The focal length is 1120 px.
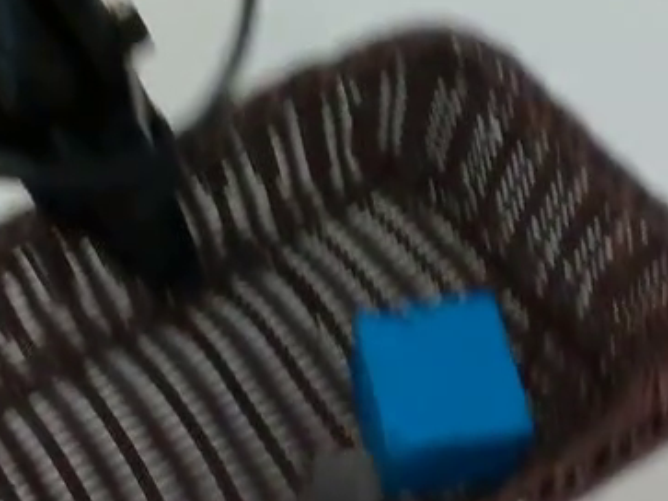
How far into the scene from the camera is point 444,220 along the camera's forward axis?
0.610 metres

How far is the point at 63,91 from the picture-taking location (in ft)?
1.226

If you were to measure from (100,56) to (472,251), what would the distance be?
271mm

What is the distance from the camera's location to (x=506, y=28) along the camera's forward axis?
2.440 feet

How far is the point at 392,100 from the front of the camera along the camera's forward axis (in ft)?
1.880

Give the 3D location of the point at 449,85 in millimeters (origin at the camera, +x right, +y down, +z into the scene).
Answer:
(57, -82, 561)

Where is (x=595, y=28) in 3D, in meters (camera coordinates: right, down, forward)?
(0.170, -0.145, 0.746)

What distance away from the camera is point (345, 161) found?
1.935 ft

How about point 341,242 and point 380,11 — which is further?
point 380,11

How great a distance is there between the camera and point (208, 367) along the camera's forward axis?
55.4 cm

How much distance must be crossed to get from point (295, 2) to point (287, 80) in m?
0.241

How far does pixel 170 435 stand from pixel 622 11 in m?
0.426

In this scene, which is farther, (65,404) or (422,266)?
(422,266)

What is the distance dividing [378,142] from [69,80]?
246 mm

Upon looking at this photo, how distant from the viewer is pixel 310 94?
21.33 inches

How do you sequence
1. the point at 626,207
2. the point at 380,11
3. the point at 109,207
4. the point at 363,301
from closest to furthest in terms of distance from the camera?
the point at 109,207 → the point at 626,207 → the point at 363,301 → the point at 380,11

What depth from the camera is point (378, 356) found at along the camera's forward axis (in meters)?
0.462

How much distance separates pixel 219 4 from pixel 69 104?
0.392m

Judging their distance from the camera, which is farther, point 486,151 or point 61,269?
point 486,151

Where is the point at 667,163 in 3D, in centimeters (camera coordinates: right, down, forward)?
(19.5, -5.2, 68.0)

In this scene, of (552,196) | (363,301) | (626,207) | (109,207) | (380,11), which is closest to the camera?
(109,207)

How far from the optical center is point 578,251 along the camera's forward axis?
0.529 m

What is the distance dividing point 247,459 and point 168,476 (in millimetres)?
38
